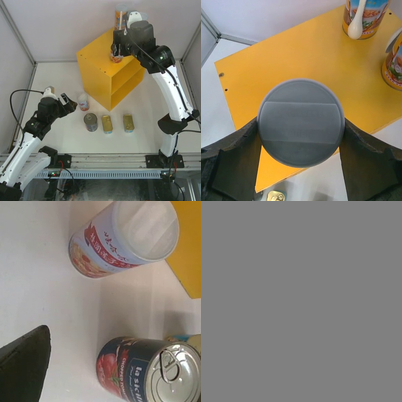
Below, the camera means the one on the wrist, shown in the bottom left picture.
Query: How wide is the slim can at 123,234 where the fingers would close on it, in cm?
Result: roughly 6 cm
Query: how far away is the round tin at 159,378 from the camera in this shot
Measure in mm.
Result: Somewhere near 248 mm.
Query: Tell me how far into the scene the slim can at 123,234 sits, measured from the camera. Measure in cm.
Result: 22 cm or so.
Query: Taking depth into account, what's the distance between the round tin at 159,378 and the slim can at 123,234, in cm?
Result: approx 13 cm
